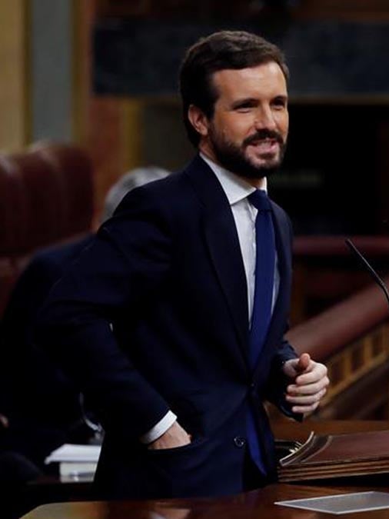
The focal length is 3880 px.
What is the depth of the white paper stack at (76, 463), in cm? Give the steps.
Edge pixels: (44, 461), (98, 461)
True span ≈ 12.3 cm
Span in pixels = 98 − 44 = 54 px
Distance from the camera = focal length × true span ÷ span in pixels = 3880 × 12.3 ÷ 54 = 883.8 cm
